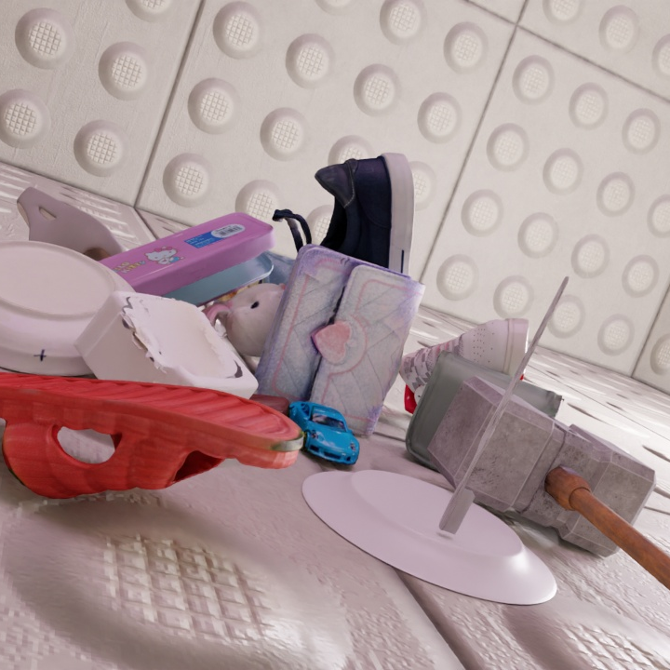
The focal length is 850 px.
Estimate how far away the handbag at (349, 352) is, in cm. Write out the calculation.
Edge pixels: (410, 277), (354, 434)
Physical size ≈ 15.7 cm
Size in the image = √((410 − 354)² + (434 − 277)²) = 167 px
Distance from the camera = focal length × physical size / size in the image = 850 × 15.7 / 167 = 79.9 cm
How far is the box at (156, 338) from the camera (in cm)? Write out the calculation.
Edge pixels: (75, 344), (248, 368)
Physical size ≈ 12.7 cm
Size in the image = √((248 − 75)² + (368 − 344)²) = 175 px
Distance from the camera = focal length × physical size / size in the image = 850 × 12.7 / 175 = 61.7 cm
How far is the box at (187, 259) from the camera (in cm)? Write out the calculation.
Edge pixels: (124, 280), (272, 227)
Physical size ≈ 15.8 cm
Size in the image = √((272 − 124)² + (280 − 227)²) = 157 px
Distance from the camera = focal length × physical size / size in the image = 850 × 15.8 / 157 = 85.5 cm
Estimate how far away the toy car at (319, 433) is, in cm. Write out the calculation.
Edge pixels: (288, 416), (357, 439)
Physical size ≈ 6.1 cm
Size in the image = √((357 − 288)² + (439 − 416)²) = 73 px
Distance from the camera = focal length × physical size / size in the image = 850 × 6.1 / 73 = 71.0 cm
